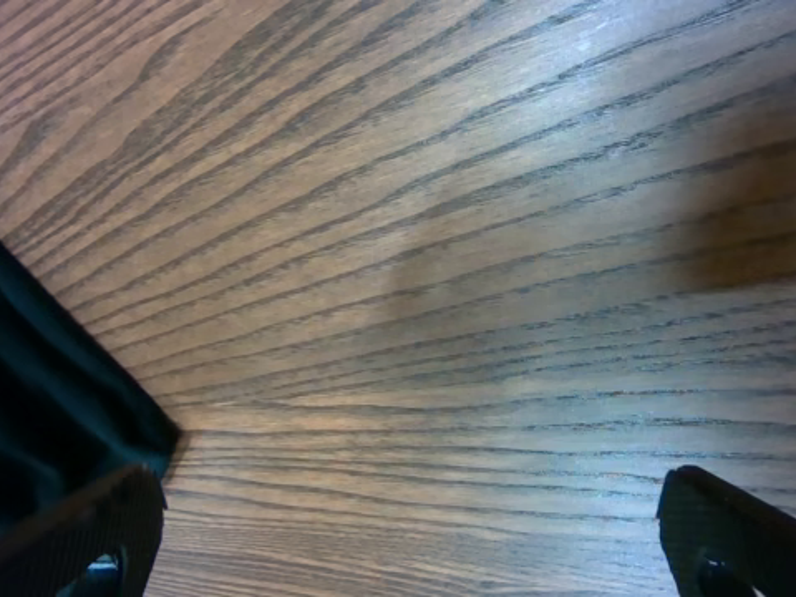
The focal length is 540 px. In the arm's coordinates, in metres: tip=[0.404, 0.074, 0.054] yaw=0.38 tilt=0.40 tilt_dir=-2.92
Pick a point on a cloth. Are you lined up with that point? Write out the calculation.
Cloth: pixel (22, 415)
Spot straight below the gripper: (497, 349)
Error right in the picture ≈ -0.213 m
Error up in the picture ≈ -0.071 m
Picture right, in the arm's axes = (cos(yaw), sin(yaw)) = (cos(0.38), sin(0.38)) = (0.929, 0.371)
Picture up, in the arm's axes = (-sin(yaw), cos(yaw)) = (-0.371, 0.929)
Move = error right * picture right + error up * picture up = -0.213 * (0.929, 0.371) + (-0.071) * (-0.371, 0.929) = (-0.172, -0.145) m
Goal = tip + move = (0.404, 0.074) + (-0.172, -0.145) = (0.232, -0.071) m
Length of the move = sqrt((-0.172)^2 + (-0.145)^2) = 0.225 m
Lined up (within 0.02 m)? 0.225 >= 0.02, so no
